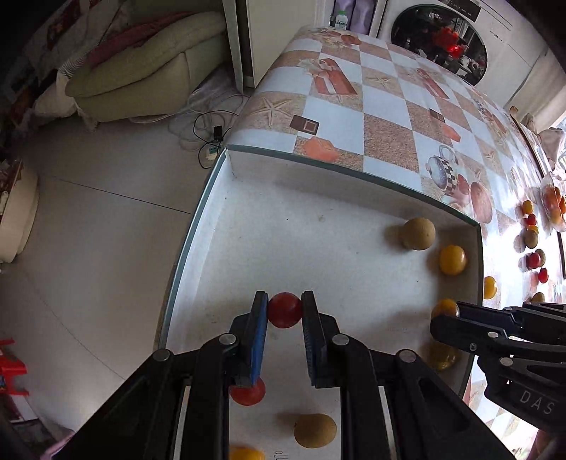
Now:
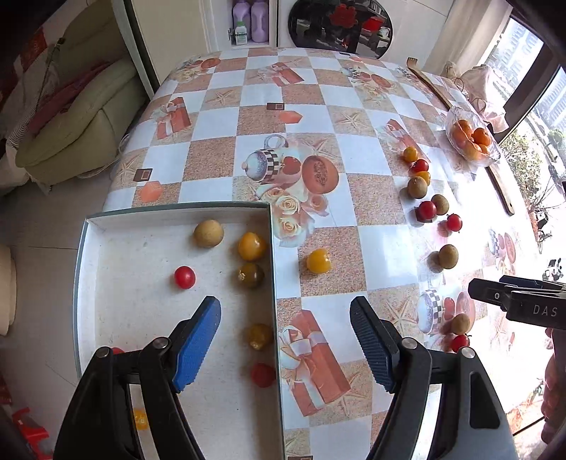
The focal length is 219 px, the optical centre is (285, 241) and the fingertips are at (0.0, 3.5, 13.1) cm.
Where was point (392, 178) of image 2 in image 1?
[516, 224]
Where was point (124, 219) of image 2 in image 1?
[291, 172]
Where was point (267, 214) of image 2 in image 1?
[473, 233]
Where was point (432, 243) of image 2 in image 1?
[530, 289]
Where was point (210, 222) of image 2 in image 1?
[428, 222]
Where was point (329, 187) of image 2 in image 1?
[488, 219]
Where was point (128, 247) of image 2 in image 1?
[287, 215]
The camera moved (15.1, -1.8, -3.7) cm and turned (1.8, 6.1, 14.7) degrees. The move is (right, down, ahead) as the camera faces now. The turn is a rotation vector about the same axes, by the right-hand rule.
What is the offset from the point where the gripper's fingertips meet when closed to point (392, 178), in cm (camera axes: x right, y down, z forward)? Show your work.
Same point in image 1: (516, 224)
Lens distortion: too large to triangulate
Depth by eye ≈ 23.8 cm
Right of the camera ≈ 13.2 cm
Down from the camera ≈ -7.8 cm
From the fingertips = (right, down, depth) − fingertips = (13.2, -7.8, 23.8) − (0.0, 3.5, 13.1) = (13.2, -11.3, 10.7) cm
Between the fingers? no
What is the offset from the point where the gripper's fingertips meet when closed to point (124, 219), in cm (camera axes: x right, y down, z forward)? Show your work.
Same point in image 1: (291, 172)
Lens distortion: too large to triangulate
Depth by eye ≈ 18.2 cm
Right of the camera ≈ -16.8 cm
Down from the camera ≈ -2.3 cm
From the fingertips = (right, down, depth) − fingertips = (-16.8, -2.3, 18.2) − (0.0, 3.5, 13.1) = (-16.8, -5.8, 5.1) cm
Between the fingers? no
